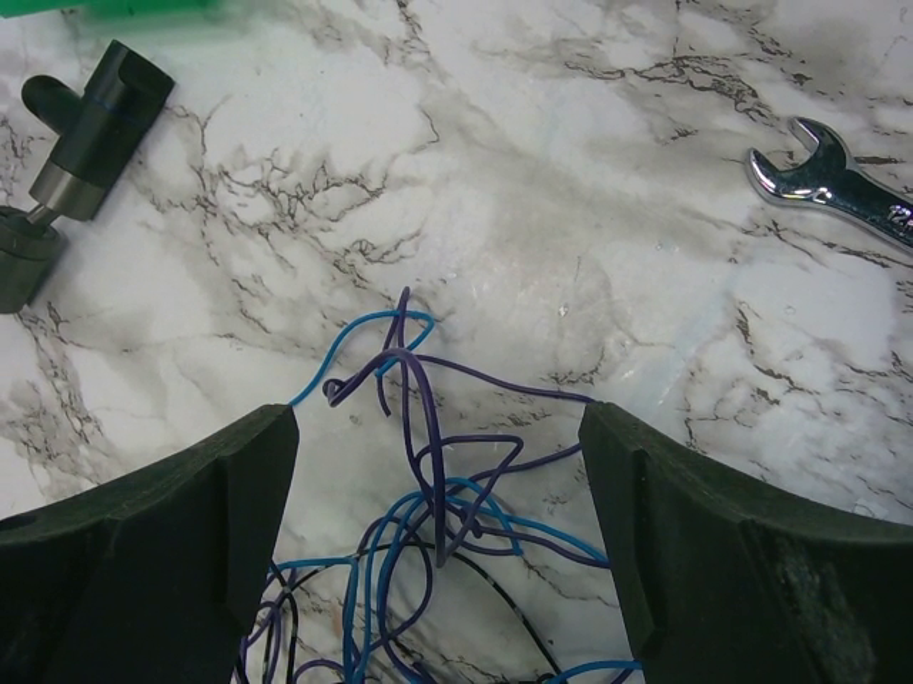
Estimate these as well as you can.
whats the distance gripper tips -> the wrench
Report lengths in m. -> about 0.129 m
